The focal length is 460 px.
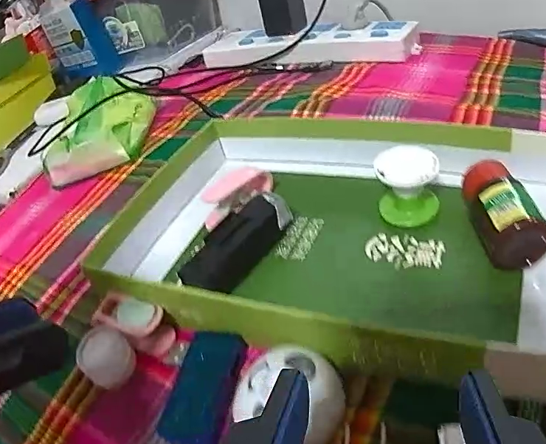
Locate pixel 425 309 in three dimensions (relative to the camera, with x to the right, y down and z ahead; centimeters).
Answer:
(6.8, 3.9, 19.3)

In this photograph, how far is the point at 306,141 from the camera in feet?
0.98

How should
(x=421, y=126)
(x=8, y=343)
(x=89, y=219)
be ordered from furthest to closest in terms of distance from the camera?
(x=89, y=219) → (x=421, y=126) → (x=8, y=343)

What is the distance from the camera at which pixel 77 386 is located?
0.21 meters

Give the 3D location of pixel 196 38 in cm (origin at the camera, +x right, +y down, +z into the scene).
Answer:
(-14.4, -31.5, 73.7)

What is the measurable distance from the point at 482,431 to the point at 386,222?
167 mm

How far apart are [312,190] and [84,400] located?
0.18 meters

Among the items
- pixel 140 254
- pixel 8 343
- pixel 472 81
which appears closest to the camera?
pixel 8 343

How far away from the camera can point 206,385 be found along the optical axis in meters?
0.18

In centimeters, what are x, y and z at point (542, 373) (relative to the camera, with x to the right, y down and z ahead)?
(9.1, 5.2, 13.0)

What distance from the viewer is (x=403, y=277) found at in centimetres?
21.0

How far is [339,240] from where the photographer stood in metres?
0.24

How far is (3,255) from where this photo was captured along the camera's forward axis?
347 millimetres

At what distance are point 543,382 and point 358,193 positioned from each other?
16.1cm

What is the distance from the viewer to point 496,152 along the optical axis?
0.780 ft

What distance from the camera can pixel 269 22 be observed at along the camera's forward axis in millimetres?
503

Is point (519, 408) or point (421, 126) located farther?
point (421, 126)

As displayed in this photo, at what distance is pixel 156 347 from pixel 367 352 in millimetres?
107

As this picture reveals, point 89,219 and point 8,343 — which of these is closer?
point 8,343

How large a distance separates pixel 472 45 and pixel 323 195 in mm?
313

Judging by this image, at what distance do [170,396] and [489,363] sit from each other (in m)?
0.13

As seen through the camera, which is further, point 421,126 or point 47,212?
point 47,212

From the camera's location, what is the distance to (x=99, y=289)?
9.32 inches
